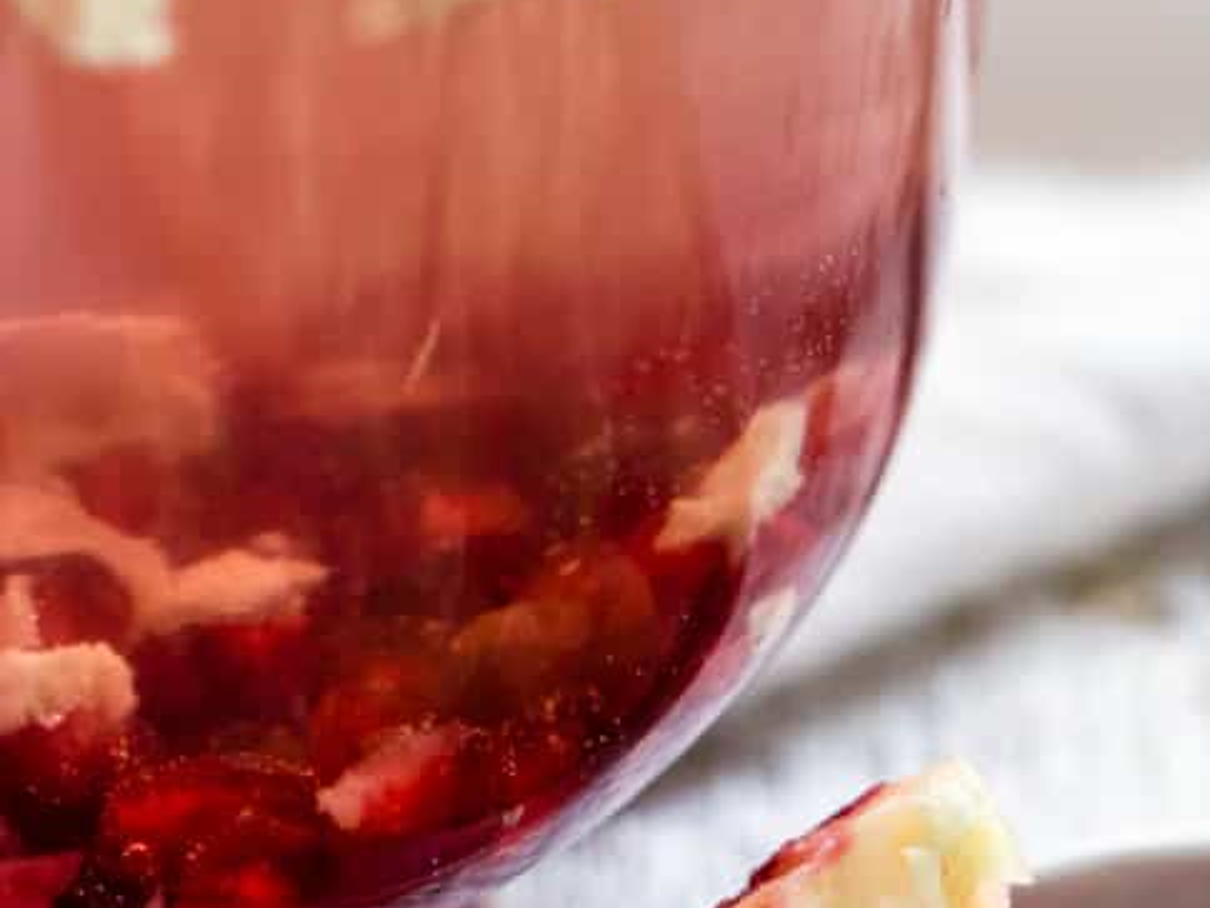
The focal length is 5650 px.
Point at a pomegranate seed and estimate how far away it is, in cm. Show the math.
Position in the image: (211, 841)
Edges: (93, 851), (321, 834)
Apparent size = √((321 − 93)² + (851 − 834)²) = 229 px
Real size ≈ 1.6 cm
Depth = focal length × real size / apparent size = 5650 × 1.6 / 229 = 39.5 cm
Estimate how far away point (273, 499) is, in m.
0.388
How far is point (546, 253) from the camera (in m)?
0.390
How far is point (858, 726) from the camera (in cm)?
52.5
